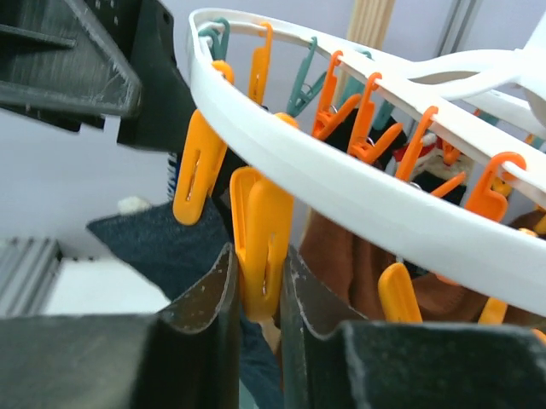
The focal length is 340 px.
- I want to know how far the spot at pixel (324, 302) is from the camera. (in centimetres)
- 8.3 centimetres
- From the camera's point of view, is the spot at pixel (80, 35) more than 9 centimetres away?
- yes
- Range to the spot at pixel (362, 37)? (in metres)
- 0.417 metres
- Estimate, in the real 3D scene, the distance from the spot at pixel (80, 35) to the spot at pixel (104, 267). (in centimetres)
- 61.5 centimetres
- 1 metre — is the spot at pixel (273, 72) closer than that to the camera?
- yes
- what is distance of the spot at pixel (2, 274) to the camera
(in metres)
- 0.608 metres
